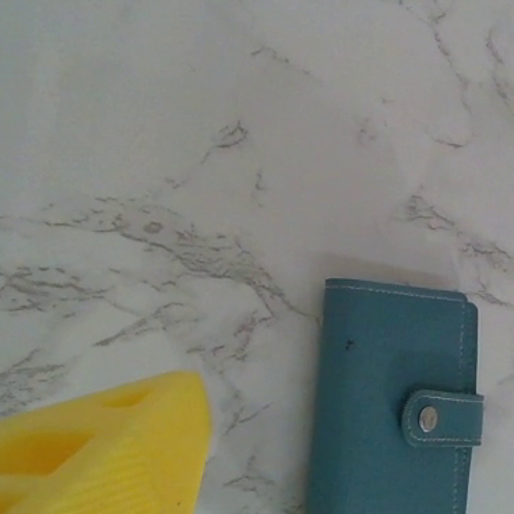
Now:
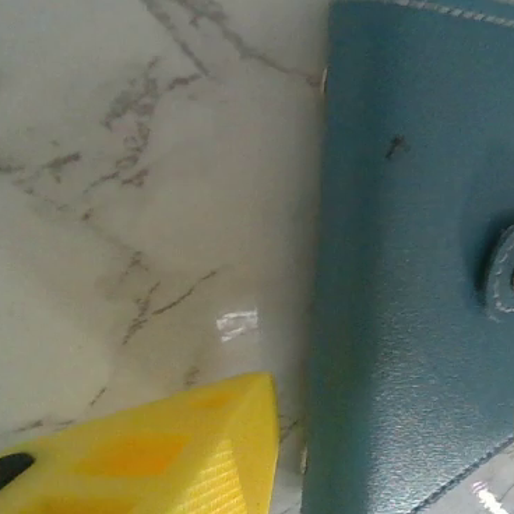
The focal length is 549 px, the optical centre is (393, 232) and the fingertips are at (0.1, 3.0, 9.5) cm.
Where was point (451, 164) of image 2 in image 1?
[379, 355]
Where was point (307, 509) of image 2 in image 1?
out of view
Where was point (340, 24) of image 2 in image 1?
[327, 296]
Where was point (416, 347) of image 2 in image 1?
[364, 452]
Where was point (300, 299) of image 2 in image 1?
[308, 428]
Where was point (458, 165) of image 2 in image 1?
[383, 356]
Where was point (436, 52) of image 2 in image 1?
[369, 307]
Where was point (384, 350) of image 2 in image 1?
[345, 451]
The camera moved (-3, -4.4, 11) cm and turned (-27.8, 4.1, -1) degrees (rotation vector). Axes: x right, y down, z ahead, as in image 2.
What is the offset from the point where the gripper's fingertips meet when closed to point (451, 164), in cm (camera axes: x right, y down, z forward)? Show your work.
Same point in image 1: (379, 355)
Lens distortion: small
With the camera's turn undone = (379, 355) rotated by (27.8, -4.1, 1) degrees = (339, 82)
Parallax in x = 339 - 451 = -112 px
Pixels from centre = 339 - 393 = -54 px
Depth = (focal length × move right - pixels from centre × move ahead) / parallax = (549 × (-3) - (-54) × 11) / (-112) = (-1647 - (-594)) / (-112) = -1053 / (-112) = 9.4 cm
Right of the camera = (x - centre x) × depth / focal length = (451 - 393) × 9.4 / 549 = 1.0 cm
Down from the camera = (y - centre y) × depth / focal length = (164 - 232) × 9.4 / 549 = -1.2 cm
From the fingertips = (right, down, depth) - fingertips = (1.0, -1.2, 9.4) - (0.1, 3.0, 9.5) = (0.9, -4.2, -0.1) cm
Between the fingers? no
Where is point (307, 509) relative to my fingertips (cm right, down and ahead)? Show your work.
Same point in image 1: out of view, so can't triangulate
Depth ≈ 10.8 cm
Right of the camera = (x - centre x) × depth / focal length = (307 - 393) × 10.8 / 549 = -1.7 cm
Down from the camera = (y - centre y) × depth / focal length = (509 - 232) × 10.8 / 549 = 5.4 cm
From the fingertips = (right, down, depth) - fingertips = (-1.7, 5.4, 10.8) - (0.1, 3.0, 9.5) = (-1.8, 2.4, 1.3) cm
Between the fingers? no
